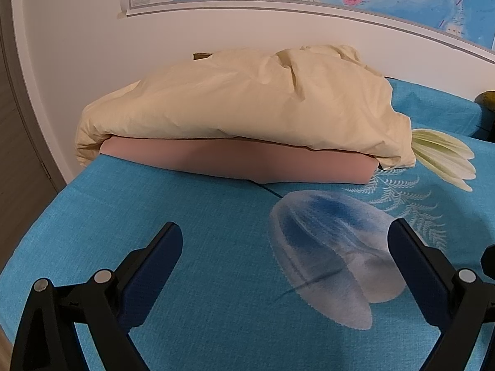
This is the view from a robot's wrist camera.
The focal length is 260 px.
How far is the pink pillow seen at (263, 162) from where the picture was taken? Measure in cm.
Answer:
24.2 cm, roughly.
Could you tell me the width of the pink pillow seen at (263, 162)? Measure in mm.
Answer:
The pink pillow seen at (263, 162): about 39 mm.
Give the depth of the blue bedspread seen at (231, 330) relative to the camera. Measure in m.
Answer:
About 0.139 m.
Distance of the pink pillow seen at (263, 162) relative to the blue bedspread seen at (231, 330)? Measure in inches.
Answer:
It's about 6.0 in.
